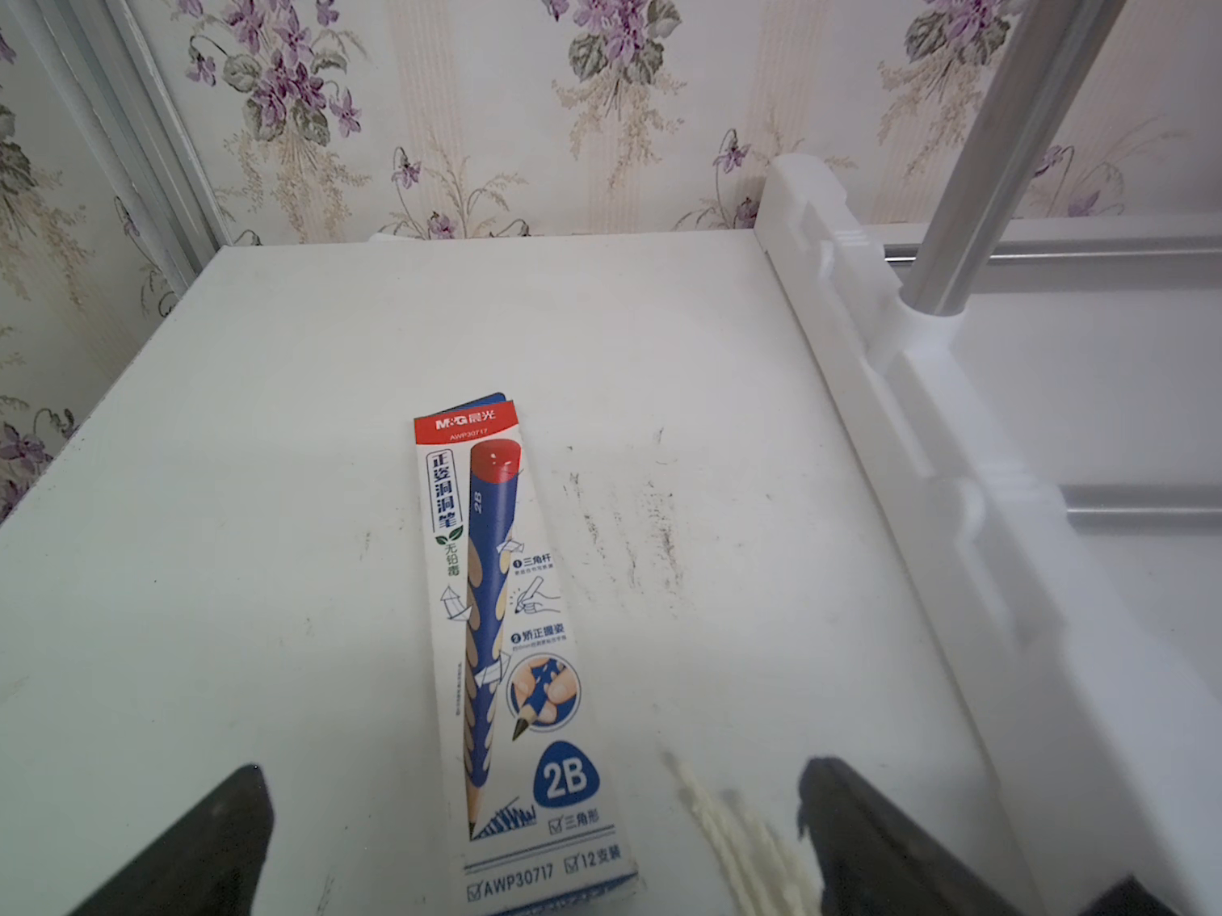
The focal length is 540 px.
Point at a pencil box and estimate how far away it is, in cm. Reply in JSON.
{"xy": [537, 833], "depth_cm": 14.5}
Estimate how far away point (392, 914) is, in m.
0.145
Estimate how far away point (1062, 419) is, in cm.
24.7
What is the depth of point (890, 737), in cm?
16.5
